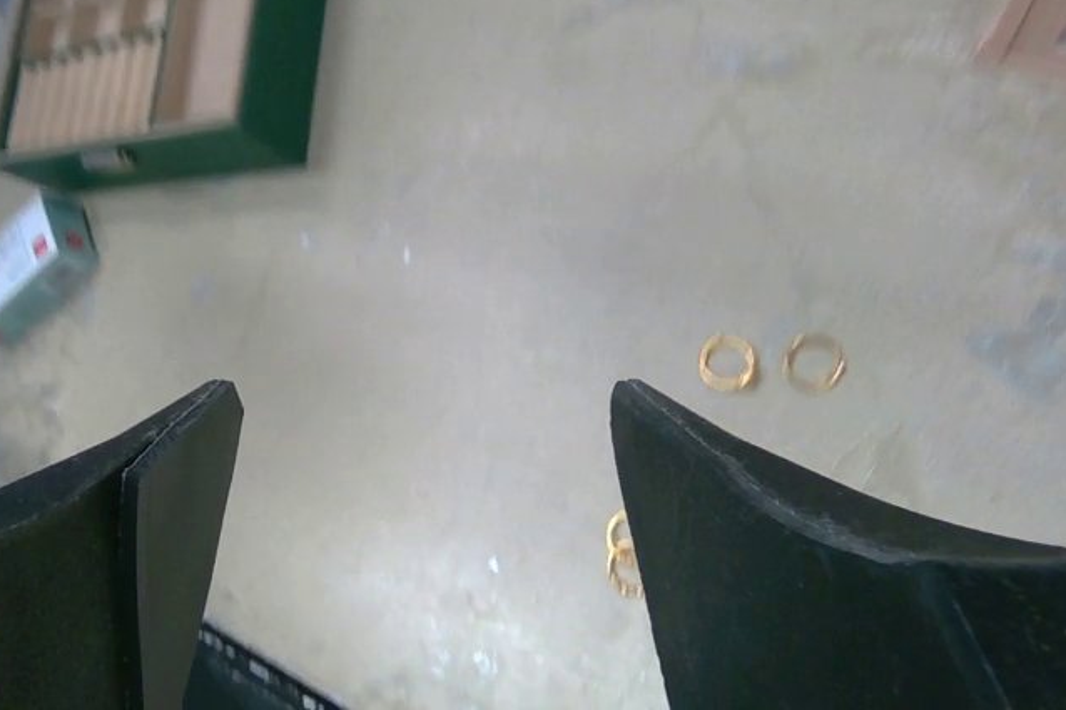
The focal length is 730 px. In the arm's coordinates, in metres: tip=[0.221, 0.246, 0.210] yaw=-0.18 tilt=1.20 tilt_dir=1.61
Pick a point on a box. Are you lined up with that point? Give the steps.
Box: pixel (164, 65)
Spot straight below the gripper: (645, 455)
Error right in the image: about -0.249 m
Error up in the image: about 0.231 m
Image right, in the arm's axes = (cos(yaw), sin(yaw)) = (cos(-0.18), sin(-0.18)) = (0.984, -0.179)
Image up, in the arm's axes = (-sin(yaw), cos(yaw)) = (0.179, 0.984)
Move = error right * image right + error up * image up = -0.249 * (0.984, -0.179) + 0.231 * (0.179, 0.984) = (-0.204, 0.272) m
Goal = tip + move = (0.221, 0.246) + (-0.204, 0.272) = (0.017, 0.518) m
Length of the move = sqrt((-0.204)^2 + 0.272^2) = 0.340 m
Lined up (within 0.02 m)? 0.340 >= 0.02, so no
